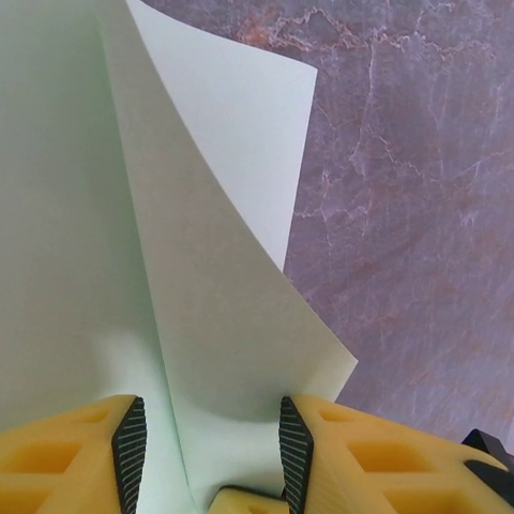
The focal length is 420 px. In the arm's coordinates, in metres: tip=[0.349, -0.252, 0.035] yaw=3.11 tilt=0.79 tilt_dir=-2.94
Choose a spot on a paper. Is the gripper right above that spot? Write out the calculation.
Paper: at (60, 291)
Where the gripper would land: (181, 393)
Gap right in the image ≈ -0.021 m
Gap up in the image ≈ 0.029 m
Image right, in the arm's axes = (cos(yaw), sin(yaw)) = (cos(3.11), sin(3.11)) = (-1.000, 0.032)
Image up, in the arm's axes = (-sin(yaw), cos(yaw)) = (-0.032, -1.000)
Move = gap right × image right + gap up × image up = -0.021 × (-1.000, 0.032) + 0.029 × (-0.032, -1.000) = (0.020, -0.030) m
Target = tip + move = (0.349, -0.252) + (0.020, -0.030) = (0.369, -0.282) m
Length of the move = √(0.020² + (-0.030)²) = 0.036 m
Lined up (within 0.02 m)? 0.036 ≥ 0.02, so no
